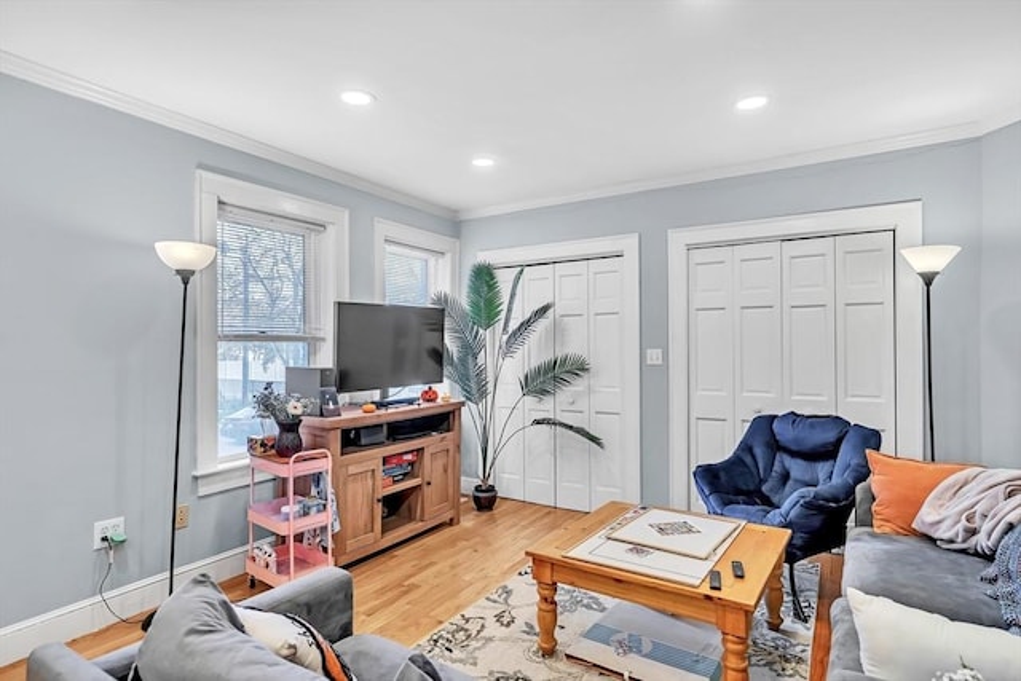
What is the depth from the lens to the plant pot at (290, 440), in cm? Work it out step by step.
Edges: (288, 418), (288, 457)
Real size across the line of sight ~ 21.2 cm
Apparent size = 457 - 418 = 39 px
Focal length ~ 550 px
Depth = focal length * real size / apparent size = 550 * 21.2 / 39 = 299.0 cm
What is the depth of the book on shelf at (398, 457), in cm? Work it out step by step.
Edges: (383, 461), (417, 455)
Real size across the line of sight ~ 23.6 cm
Apparent size = sqrt((417 - 383)**2 + (461 - 455)**2) = 35 px
Depth = focal length * real size / apparent size = 550 * 23.6 / 35 = 370.9 cm
